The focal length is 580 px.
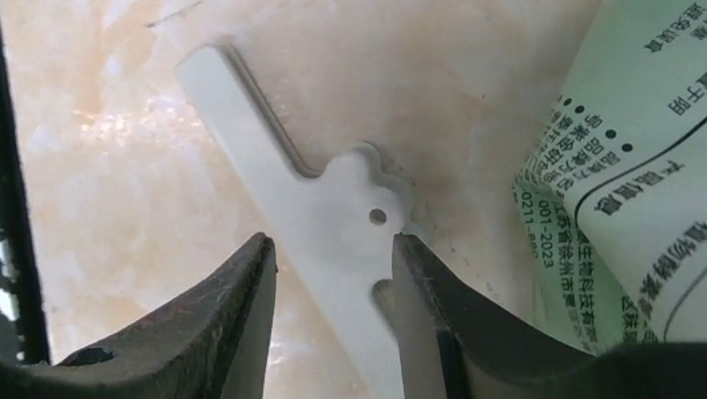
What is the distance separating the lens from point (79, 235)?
0.659 ft

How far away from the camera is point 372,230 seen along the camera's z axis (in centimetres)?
18.7

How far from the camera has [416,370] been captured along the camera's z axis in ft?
0.34

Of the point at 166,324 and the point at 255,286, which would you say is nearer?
the point at 166,324

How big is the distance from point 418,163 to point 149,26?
0.334 feet

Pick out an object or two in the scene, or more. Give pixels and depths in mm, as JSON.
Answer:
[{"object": "flat white plastic clip", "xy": [320, 204], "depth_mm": 187}]

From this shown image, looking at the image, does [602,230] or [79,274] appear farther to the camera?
[79,274]

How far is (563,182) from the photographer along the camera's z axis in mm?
111

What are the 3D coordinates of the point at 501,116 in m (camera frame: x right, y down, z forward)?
(0.050, -0.028, 0.195)

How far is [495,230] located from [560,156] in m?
0.09

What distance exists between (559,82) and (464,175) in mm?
45

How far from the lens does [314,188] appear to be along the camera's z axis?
0.614 ft

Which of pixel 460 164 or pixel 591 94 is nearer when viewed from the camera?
pixel 591 94

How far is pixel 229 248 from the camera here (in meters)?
0.20

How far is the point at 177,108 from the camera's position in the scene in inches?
7.65

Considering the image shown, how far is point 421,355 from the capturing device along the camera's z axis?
96 millimetres

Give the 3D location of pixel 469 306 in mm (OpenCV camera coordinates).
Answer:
(19, 18, 97)

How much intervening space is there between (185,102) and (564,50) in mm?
129
